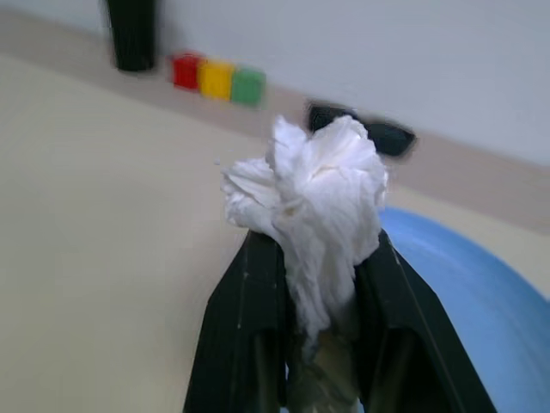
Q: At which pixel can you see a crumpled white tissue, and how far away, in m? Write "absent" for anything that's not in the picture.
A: (x=311, y=201), 0.066 m
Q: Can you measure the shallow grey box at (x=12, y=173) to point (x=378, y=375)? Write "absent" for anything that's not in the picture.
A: absent
